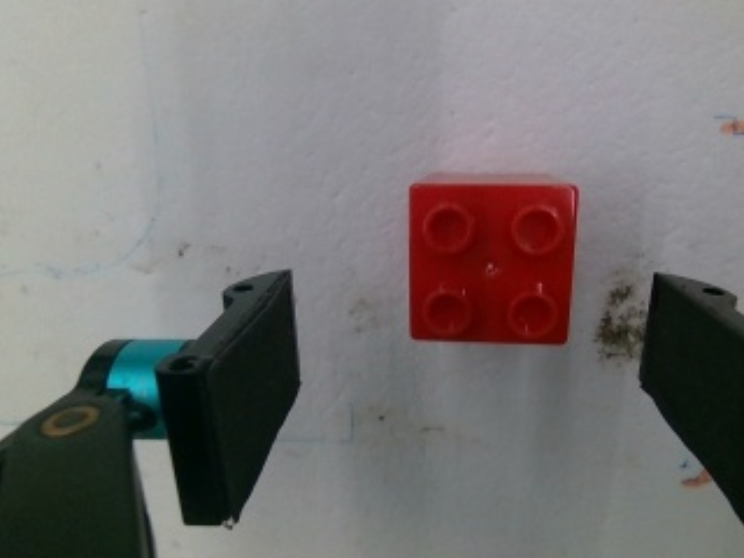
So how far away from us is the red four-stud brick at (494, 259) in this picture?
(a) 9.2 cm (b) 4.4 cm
(a) 9.2 cm
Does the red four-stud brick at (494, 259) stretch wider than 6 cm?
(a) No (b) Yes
(a) No
